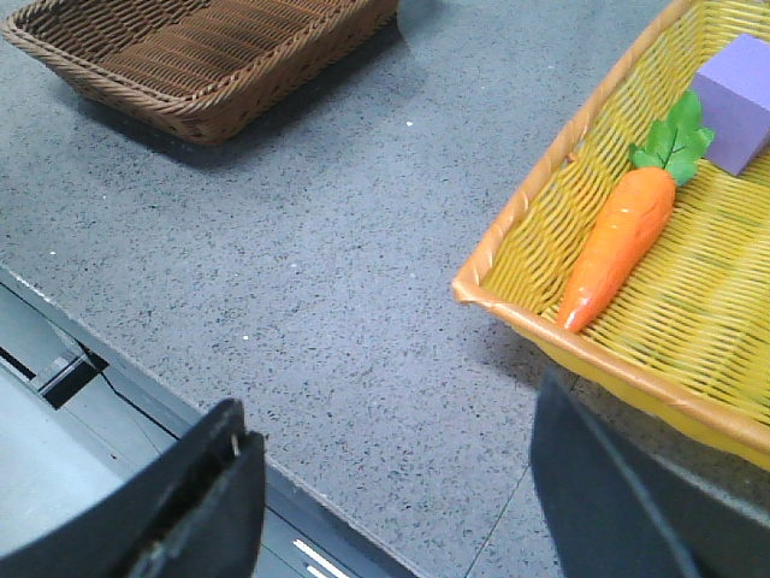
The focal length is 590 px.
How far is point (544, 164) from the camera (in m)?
0.36
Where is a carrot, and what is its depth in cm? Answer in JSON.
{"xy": [619, 242], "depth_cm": 35.3}
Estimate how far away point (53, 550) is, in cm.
6.7
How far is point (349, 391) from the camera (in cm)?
33.6
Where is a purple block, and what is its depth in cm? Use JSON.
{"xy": [735, 84], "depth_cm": 39.1}
